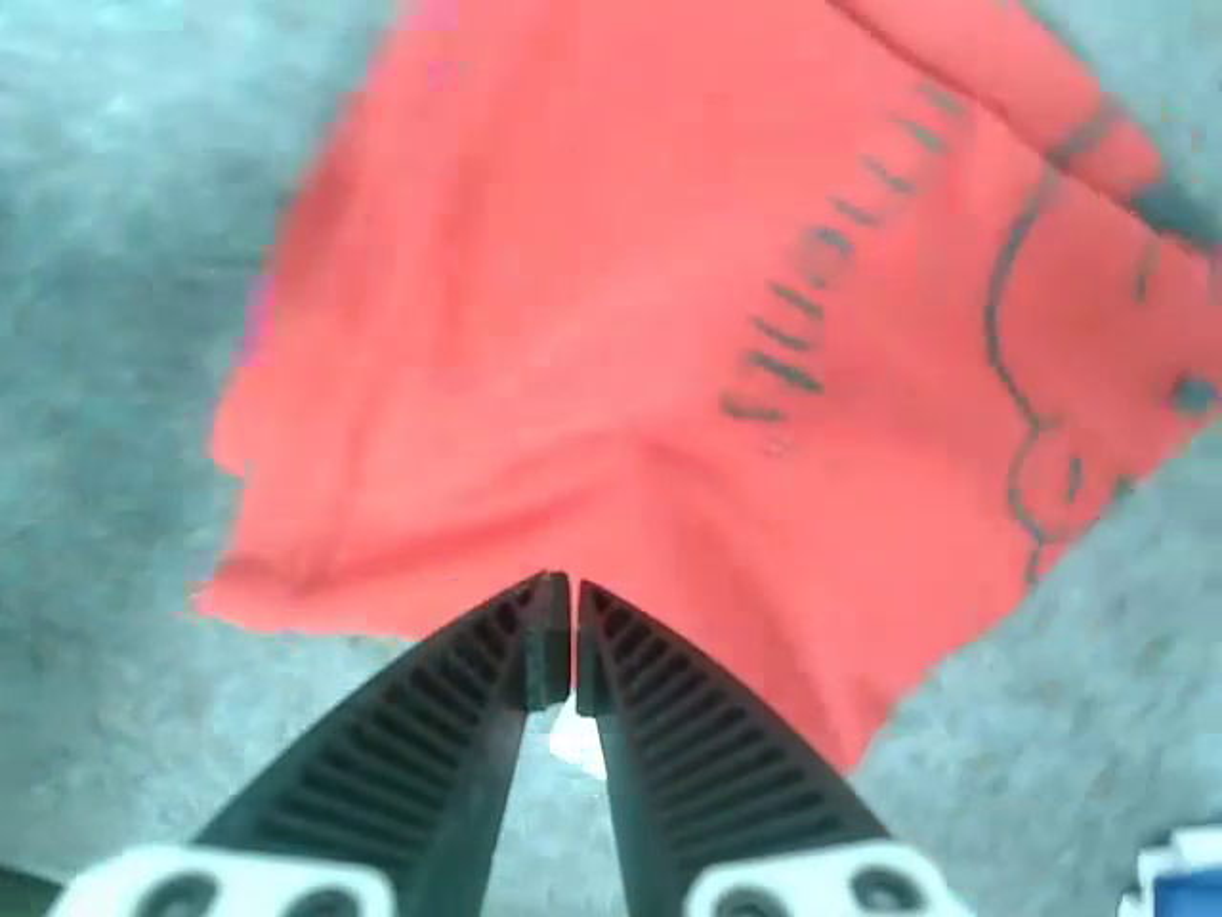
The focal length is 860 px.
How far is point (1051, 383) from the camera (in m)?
0.188
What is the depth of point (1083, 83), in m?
0.164
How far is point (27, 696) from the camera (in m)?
0.226
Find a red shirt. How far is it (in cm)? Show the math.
Position in the image: (573, 325)
Opposite edges: (282, 230), (1177, 445)
Span in pixels = sqrt((1177 - 282)^2 + (445 - 230)^2) = 920 px
Physical span ≈ 19.9 cm
Distance = focal length * physical span / span in pixels = 860 * 19.9 / 920 = 18.6 cm
